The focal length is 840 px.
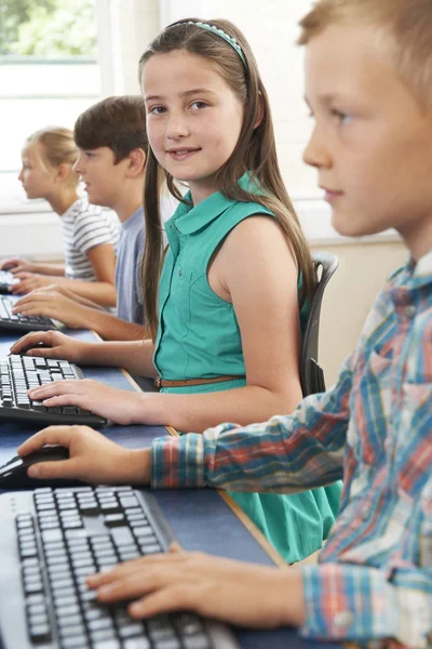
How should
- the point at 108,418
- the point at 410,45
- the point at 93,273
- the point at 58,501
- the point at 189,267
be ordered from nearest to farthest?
the point at 410,45
the point at 58,501
the point at 108,418
the point at 189,267
the point at 93,273

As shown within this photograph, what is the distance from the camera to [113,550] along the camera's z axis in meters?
0.66

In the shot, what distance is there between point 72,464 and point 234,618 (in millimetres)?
329

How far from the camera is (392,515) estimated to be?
64cm

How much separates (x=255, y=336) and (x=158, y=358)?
10.0 inches

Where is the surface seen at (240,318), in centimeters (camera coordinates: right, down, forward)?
(3, -1, 118)

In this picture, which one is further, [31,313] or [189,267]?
[31,313]

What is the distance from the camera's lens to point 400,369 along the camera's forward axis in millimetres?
660

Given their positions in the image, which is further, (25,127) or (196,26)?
(25,127)

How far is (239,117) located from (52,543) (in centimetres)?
86

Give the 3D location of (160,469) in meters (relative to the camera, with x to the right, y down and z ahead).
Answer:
(-0.06, 0.14, 0.84)

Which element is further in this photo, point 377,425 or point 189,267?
point 189,267

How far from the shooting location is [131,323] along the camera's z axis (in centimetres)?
177

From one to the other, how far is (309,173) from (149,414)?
2.02 metres

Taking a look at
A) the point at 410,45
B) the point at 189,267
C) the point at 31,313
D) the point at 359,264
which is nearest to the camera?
the point at 410,45

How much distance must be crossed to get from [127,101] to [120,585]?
173 centimetres

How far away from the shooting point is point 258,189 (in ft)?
4.33

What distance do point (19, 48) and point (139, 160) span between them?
3.73 ft

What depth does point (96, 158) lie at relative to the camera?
2176 millimetres

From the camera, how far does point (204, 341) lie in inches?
50.0

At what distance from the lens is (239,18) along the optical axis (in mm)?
2740

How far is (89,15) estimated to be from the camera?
2.99 m

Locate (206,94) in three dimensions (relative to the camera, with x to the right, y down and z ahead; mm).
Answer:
(-14, -355, 1307)
